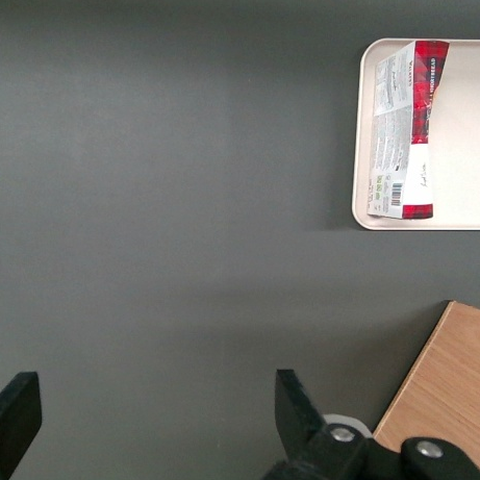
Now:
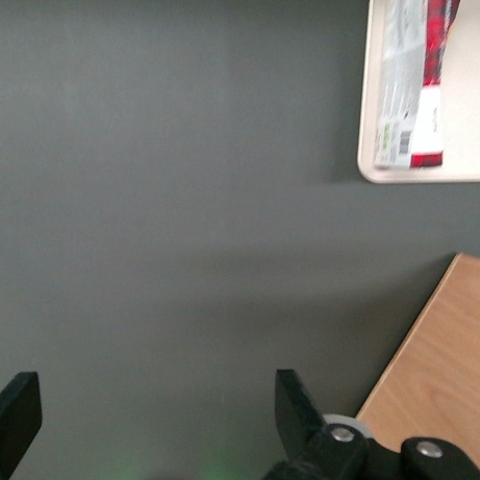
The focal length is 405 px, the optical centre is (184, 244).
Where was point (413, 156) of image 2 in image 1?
[405, 207]
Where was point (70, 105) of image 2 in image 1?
[76, 151]
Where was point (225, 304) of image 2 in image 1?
[222, 347]
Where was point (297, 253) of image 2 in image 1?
[294, 297]
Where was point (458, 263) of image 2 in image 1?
[452, 311]
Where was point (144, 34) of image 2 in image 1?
[149, 87]
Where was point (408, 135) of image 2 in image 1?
[400, 187]
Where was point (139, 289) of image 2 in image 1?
[137, 330]
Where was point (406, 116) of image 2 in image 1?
[397, 169]
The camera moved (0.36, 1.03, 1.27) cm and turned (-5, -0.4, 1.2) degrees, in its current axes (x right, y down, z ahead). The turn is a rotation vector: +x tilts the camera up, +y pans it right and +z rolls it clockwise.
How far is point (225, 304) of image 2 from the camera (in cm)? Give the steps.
Match in image 1: (222, 347)
Lens distortion: small
Without the rotation = (222, 347) rotated by (5, 0.4, -1.2) degrees = (226, 309)
Shift in y = 309 - 304 = 5 px, too small to triangulate
Depth ≈ 61.8 cm
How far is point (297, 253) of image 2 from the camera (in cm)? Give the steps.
Match in image 1: (294, 297)
Lens distortion: small
Without the rotation = (294, 297) rotated by (5, 0.4, -1.2) degrees = (297, 259)
Shift in y = 259 - 253 = 6 px, too small to triangulate
Depth ≈ 60.0 cm
